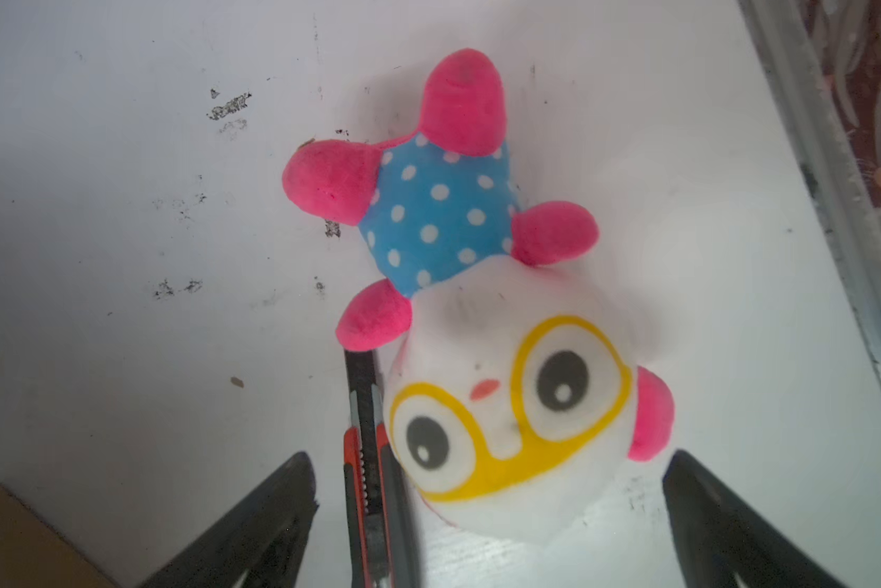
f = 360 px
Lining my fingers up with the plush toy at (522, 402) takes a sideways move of 12 millimetres right.
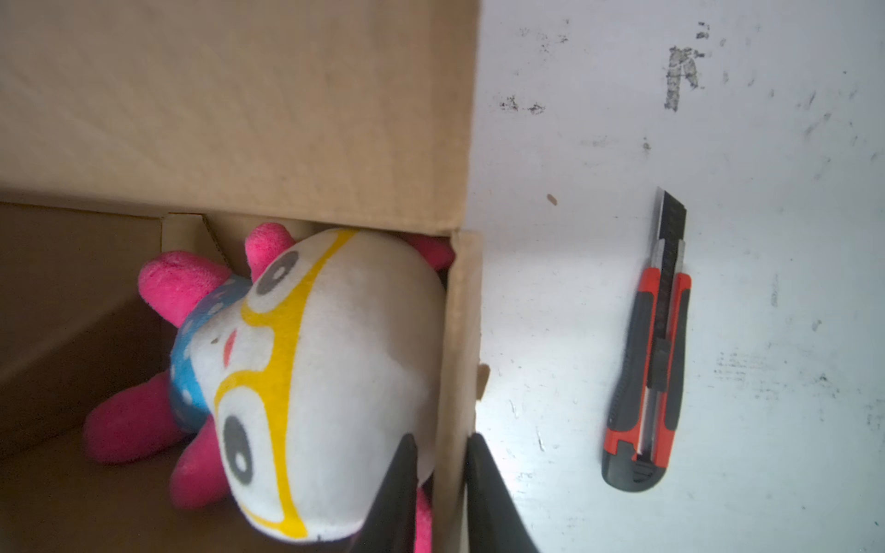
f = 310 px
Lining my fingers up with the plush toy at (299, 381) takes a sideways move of 40 millimetres left.
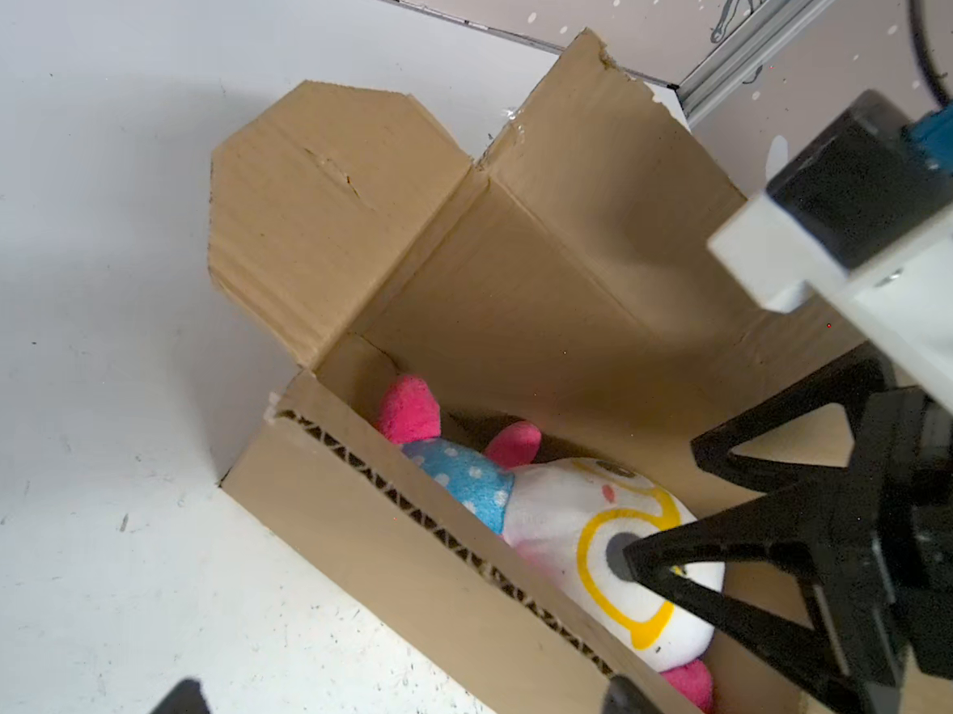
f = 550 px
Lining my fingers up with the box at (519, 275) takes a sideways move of 60 millimetres right.
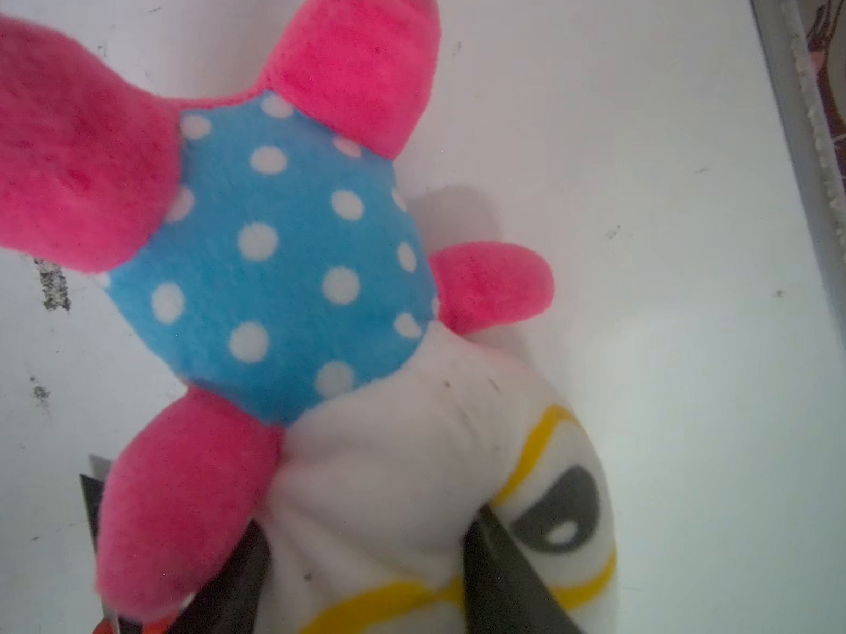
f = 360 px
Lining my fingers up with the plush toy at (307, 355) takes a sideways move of 12 millimetres left.
